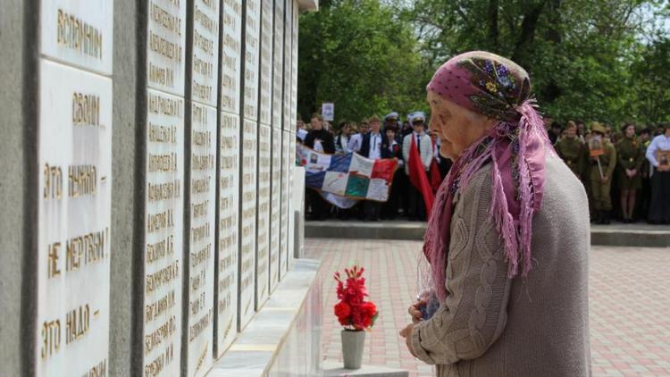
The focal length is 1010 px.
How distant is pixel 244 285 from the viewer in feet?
13.9

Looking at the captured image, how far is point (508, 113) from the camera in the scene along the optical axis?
2979mm

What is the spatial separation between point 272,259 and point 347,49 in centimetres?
3087

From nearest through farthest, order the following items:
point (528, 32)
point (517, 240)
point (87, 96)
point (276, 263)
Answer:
point (87, 96) < point (517, 240) < point (276, 263) < point (528, 32)

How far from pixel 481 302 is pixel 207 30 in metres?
1.20

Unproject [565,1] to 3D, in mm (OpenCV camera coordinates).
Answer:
(6336, -5135, 27734)

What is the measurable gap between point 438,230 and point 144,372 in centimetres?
101

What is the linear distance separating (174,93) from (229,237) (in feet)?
3.79

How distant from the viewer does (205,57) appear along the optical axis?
3.14m

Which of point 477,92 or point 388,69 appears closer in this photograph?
point 477,92

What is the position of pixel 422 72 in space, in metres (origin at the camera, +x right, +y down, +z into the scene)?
(2.91, -3.86, 33.75)

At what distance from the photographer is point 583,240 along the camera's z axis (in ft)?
9.73

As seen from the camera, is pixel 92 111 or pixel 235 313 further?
pixel 235 313

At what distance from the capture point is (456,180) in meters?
3.03

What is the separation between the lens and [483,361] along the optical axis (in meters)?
2.93

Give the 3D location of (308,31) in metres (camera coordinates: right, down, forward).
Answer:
(-0.89, -5.30, 34.19)

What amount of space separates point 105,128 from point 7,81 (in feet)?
1.82

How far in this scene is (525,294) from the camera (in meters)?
2.83

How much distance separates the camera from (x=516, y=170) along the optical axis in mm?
2902

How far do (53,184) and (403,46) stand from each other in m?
39.9

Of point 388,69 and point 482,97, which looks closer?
point 482,97

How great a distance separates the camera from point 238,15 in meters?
3.84

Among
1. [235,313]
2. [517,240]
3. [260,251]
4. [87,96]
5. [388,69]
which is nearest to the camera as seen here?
[87,96]
